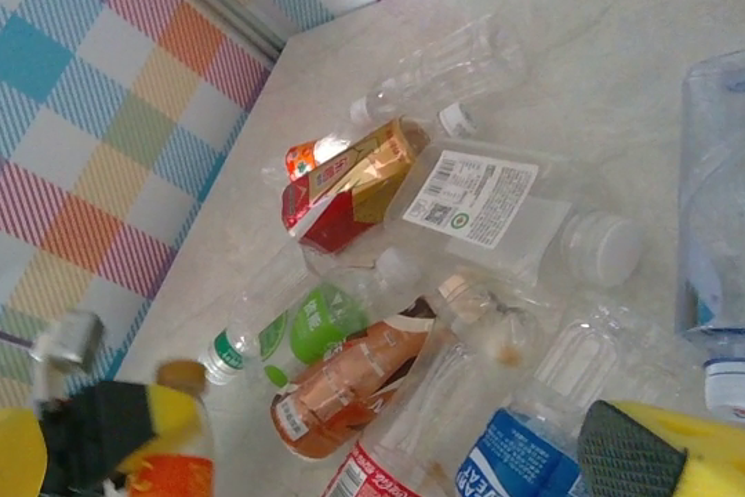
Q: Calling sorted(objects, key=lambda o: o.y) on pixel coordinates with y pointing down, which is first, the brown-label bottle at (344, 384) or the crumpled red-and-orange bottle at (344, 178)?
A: the crumpled red-and-orange bottle
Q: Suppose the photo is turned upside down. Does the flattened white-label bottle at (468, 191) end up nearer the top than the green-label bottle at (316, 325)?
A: no
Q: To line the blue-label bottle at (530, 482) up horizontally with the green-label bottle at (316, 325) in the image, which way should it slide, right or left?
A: left
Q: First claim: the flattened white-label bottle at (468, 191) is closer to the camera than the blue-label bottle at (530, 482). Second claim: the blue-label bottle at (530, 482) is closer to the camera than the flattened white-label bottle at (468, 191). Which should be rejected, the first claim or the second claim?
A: the first claim
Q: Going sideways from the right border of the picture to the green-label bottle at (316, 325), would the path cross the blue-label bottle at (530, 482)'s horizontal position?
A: yes
